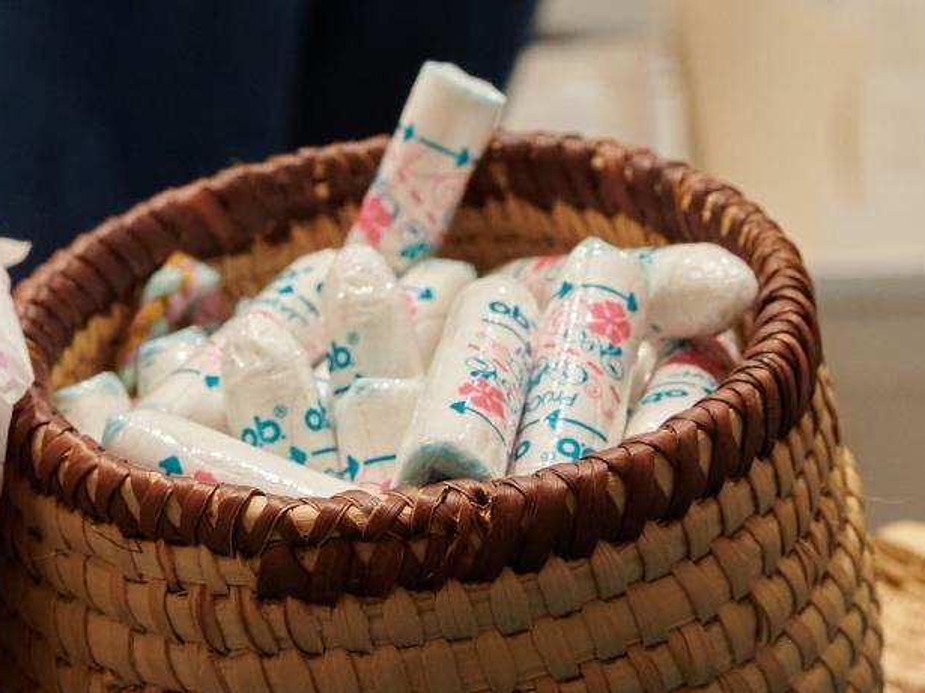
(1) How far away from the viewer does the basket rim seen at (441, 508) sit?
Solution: about 51.4 centimeters
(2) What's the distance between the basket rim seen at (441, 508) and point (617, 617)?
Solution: about 4.5 centimeters
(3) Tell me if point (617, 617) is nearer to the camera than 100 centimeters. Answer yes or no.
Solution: yes
